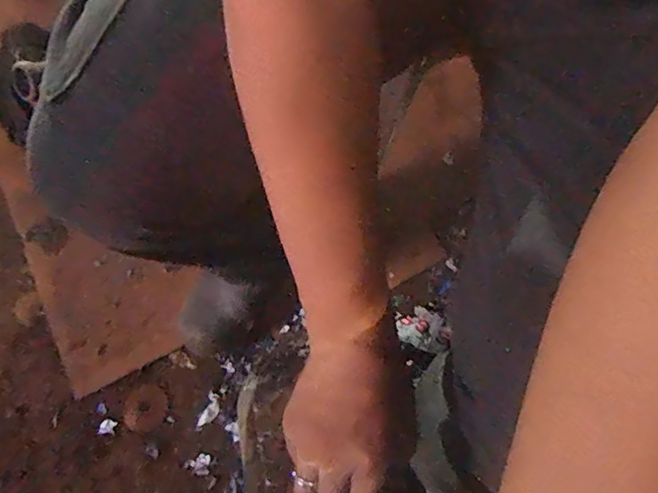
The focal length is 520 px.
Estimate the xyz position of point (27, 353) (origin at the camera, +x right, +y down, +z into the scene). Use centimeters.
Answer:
(-46.0, 16.4, 79.5)

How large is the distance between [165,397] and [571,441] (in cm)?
70.3

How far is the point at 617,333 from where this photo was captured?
7.54 inches

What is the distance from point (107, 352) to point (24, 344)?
130 mm

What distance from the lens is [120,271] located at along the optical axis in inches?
32.87

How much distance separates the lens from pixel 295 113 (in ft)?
1.004

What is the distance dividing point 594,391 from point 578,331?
2.4cm

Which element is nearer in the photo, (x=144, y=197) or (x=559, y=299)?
(x=559, y=299)

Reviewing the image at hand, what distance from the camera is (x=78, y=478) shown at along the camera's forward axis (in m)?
0.739

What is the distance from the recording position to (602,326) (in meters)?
0.196

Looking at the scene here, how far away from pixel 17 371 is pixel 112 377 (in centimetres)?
14.3

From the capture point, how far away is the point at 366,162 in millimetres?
332

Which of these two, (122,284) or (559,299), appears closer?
(559,299)

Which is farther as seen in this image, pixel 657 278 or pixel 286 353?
pixel 286 353

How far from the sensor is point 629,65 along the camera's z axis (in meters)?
0.291

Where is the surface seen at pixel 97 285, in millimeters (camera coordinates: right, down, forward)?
(-370, 63, 831)

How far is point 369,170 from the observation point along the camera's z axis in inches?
13.15

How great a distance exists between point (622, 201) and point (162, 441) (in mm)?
715

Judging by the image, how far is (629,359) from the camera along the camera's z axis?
185mm

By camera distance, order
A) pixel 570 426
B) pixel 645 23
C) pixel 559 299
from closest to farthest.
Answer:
pixel 570 426 < pixel 559 299 < pixel 645 23

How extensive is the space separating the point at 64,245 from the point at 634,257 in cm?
86.1

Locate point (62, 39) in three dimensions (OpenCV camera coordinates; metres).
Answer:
(-0.177, -0.137, 0.344)

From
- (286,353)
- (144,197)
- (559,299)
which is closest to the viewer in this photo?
(559,299)
